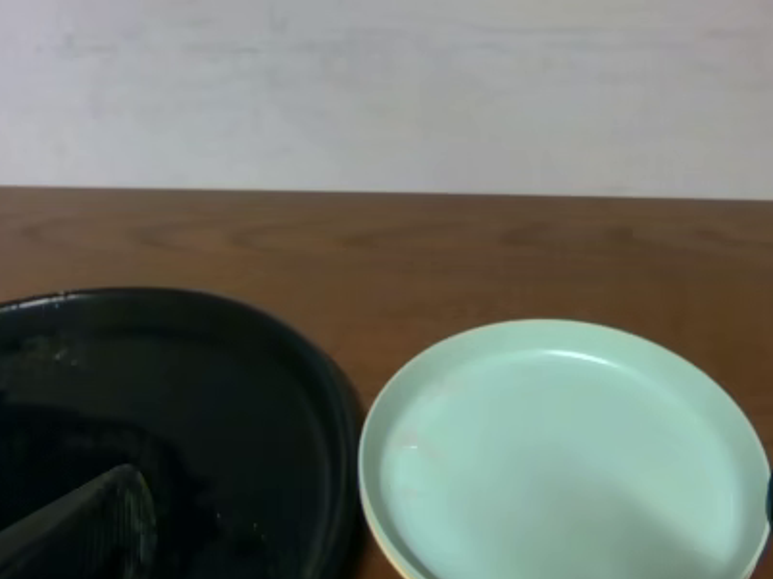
Q: How far is the fingertip position from the tray near x=62, y=414? Answer in a sentence.
A: Distance is 33.7 cm.
